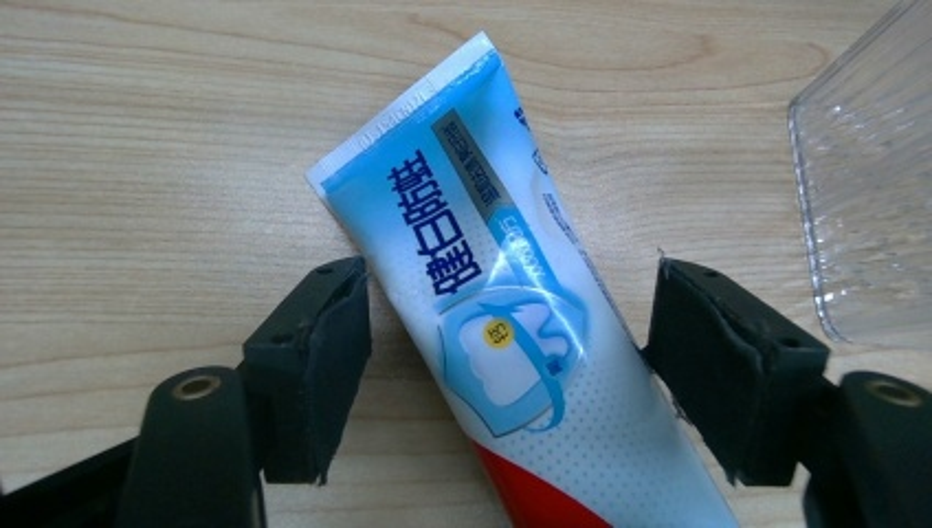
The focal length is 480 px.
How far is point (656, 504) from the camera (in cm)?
8.4
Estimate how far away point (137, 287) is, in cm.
11.6
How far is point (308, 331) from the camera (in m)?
0.069
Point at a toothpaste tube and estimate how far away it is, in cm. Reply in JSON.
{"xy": [436, 183], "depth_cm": 11.2}
